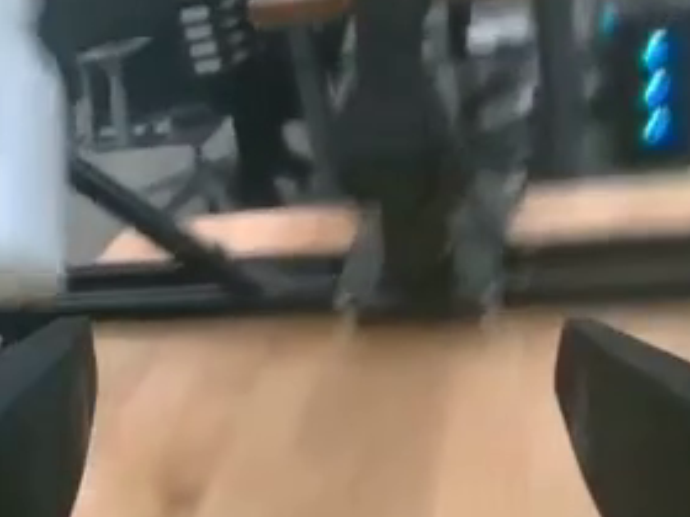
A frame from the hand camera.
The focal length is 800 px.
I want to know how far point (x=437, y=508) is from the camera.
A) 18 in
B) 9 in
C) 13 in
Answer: A)
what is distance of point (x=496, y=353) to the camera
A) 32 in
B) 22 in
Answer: B)
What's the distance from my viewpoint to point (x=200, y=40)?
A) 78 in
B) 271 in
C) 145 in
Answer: A)
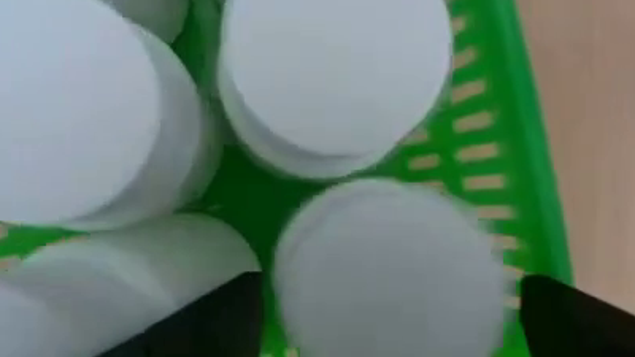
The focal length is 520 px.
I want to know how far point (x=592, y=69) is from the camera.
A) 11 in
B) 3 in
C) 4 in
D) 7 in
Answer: D)
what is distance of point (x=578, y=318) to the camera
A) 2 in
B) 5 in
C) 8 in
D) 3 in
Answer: D)
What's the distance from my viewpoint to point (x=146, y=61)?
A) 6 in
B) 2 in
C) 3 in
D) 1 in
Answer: C)
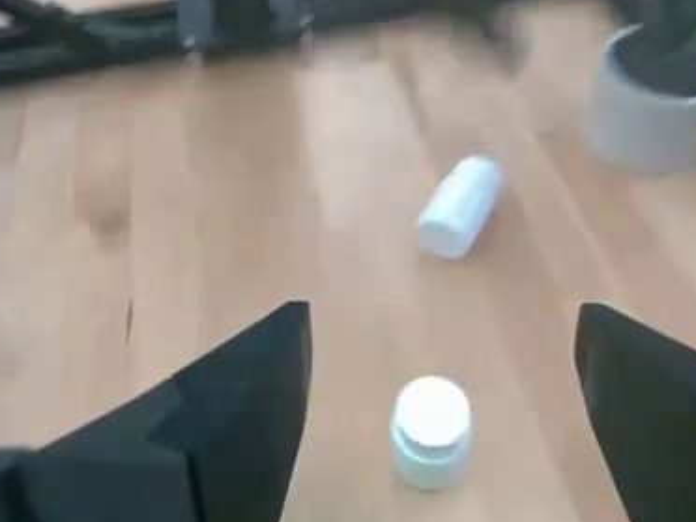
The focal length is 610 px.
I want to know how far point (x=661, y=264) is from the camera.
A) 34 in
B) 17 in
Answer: B)
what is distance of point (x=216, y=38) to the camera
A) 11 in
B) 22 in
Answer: B)
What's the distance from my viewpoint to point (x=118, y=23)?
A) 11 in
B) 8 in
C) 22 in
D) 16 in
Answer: C)
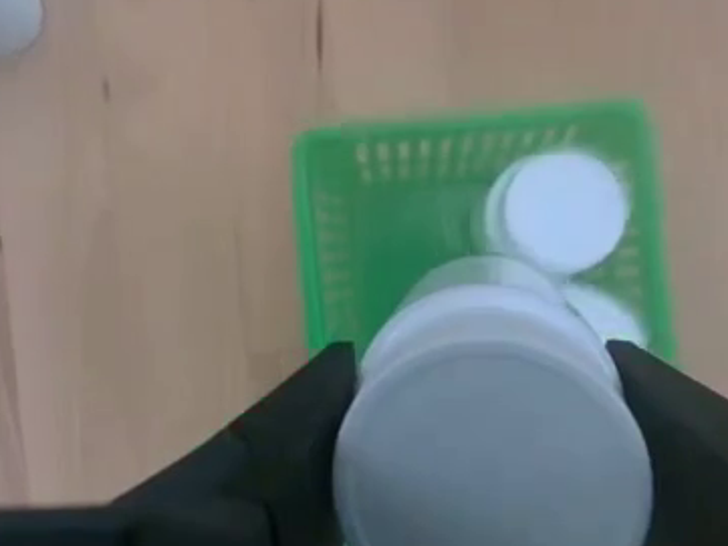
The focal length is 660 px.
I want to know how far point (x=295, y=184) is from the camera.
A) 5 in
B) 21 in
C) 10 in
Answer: C)
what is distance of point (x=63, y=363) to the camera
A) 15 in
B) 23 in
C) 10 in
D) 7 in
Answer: C)
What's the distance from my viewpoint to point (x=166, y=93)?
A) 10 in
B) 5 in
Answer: A)
